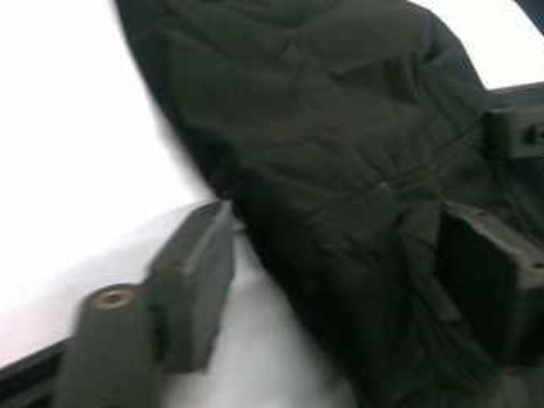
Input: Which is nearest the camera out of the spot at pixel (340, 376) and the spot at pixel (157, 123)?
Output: the spot at pixel (340, 376)
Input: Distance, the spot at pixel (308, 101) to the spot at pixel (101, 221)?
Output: 7.6 cm
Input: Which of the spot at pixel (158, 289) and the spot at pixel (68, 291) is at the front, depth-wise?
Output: the spot at pixel (158, 289)
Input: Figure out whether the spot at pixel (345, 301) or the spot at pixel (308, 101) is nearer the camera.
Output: the spot at pixel (345, 301)
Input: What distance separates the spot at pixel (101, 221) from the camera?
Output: 10.2 cm
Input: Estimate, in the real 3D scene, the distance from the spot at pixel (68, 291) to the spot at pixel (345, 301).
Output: 6.6 cm
